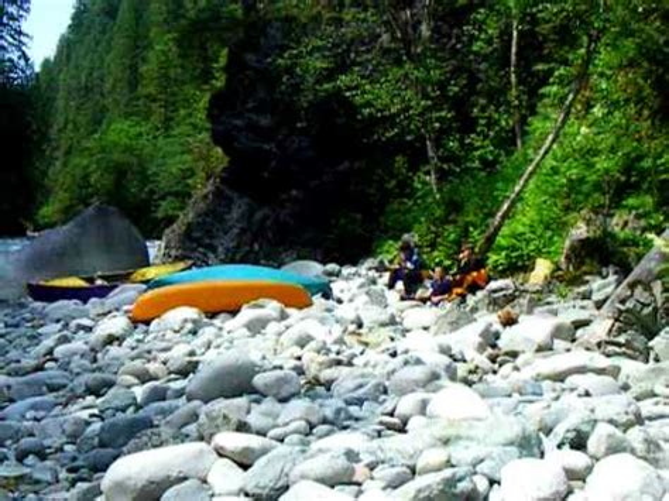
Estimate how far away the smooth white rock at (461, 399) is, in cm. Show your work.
Opposite edges: (425, 409), (489, 409)
Physical size ≈ 33.6 cm
Size in the image = 489 − 425 = 64 px
Focal length ≈ 980 px
Distance from the camera = focal length × physical size / size in the image = 980 × 33.6 / 64 = 514.5 cm
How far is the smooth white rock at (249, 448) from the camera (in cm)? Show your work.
Opposite edges: (213, 436), (270, 451)
Physical size ≈ 27.7 cm
Size in the image = √((270 − 213)² + (451 − 436)²) = 59 px
Distance from the camera = focal length × physical size / size in the image = 980 × 27.7 / 59 = 460.1 cm
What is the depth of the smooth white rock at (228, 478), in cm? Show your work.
Opposite edges: (225, 457), (225, 495)
Physical size ≈ 16.9 cm
Size in the image = 495 − 457 = 38 px
Distance from the camera = focal length × physical size / size in the image = 980 × 16.9 / 38 = 435.8 cm
